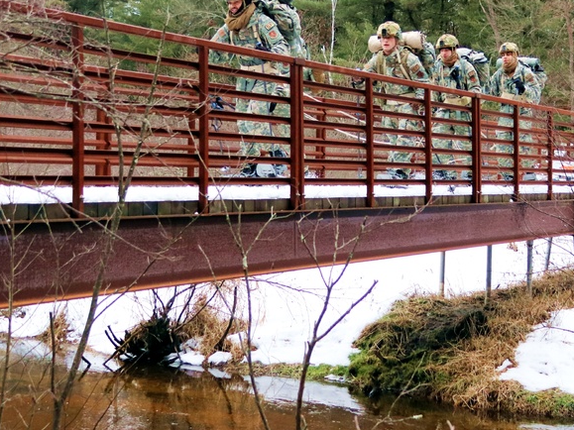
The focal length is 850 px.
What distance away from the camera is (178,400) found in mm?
11653

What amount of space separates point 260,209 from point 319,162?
91 centimetres

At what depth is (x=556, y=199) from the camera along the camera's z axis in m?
12.0

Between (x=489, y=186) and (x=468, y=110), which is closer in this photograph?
(x=468, y=110)

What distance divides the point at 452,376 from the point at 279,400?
2.50 m

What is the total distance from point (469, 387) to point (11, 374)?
20.9 feet

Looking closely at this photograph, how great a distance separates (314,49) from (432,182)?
1733cm

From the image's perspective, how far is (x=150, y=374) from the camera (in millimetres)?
13452

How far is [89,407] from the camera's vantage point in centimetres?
1084

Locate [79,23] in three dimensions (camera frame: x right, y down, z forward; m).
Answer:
(-1.17, -1.08, 4.83)

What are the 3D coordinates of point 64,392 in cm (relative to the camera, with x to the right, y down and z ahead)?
(-98, 79, 389)

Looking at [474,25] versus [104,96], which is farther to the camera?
[474,25]

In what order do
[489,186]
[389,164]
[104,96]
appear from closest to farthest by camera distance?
[104,96], [389,164], [489,186]

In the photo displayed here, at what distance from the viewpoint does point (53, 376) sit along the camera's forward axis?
3757mm

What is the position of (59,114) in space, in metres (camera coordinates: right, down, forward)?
(-1.42, -0.63, 5.42)

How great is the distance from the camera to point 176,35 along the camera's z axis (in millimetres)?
5748

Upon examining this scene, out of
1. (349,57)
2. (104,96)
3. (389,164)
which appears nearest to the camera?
(104,96)

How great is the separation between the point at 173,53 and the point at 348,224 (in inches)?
600

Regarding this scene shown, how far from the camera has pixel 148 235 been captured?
5667mm

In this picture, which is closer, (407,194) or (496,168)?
(407,194)

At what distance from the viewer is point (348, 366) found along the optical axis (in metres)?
13.1

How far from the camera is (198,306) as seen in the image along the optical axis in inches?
529

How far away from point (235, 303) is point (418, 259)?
590 inches
